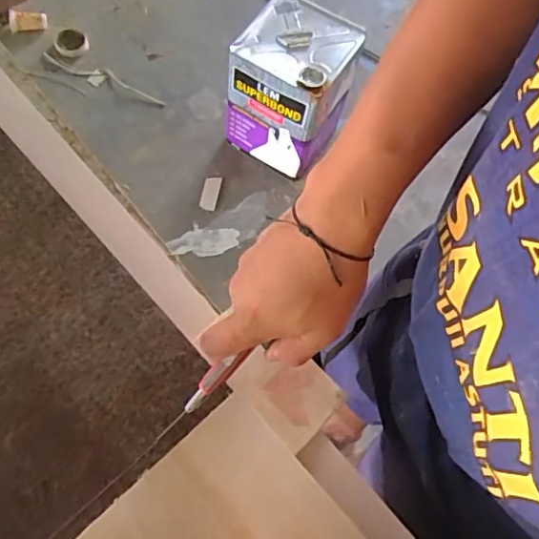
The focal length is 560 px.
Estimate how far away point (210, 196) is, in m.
1.452
